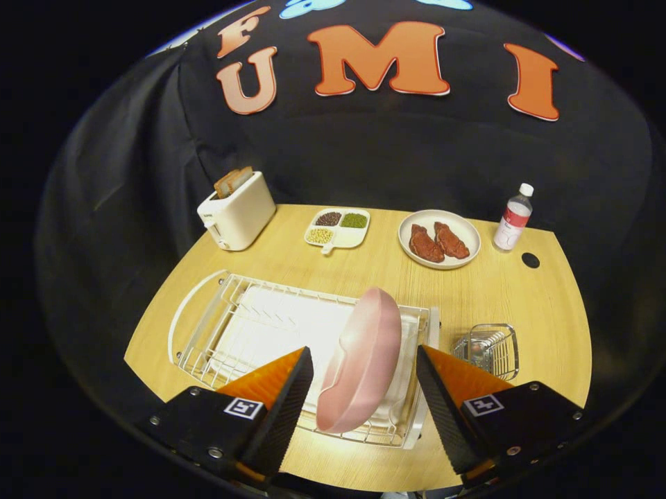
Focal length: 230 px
**Question:** how far between the toaster at pixel column 238, row 212 and the desk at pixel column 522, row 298
Tell me briefly.
**Answer:** Estimated: 65.0 cm.

**Question:** How about the divided dish, does it exceed 8 cm across? Return a boolean.
**Answer:** True

**Question:** What's the depth to the desk? Tell me briefly.
**Answer:** About 36.2 cm.

**Question:** Between the bottle at pixel column 513, row 218 and the dish rack at pixel column 238, row 326, how far is it? Tell me briefly.
**Answer:** Just about 60.5 cm.

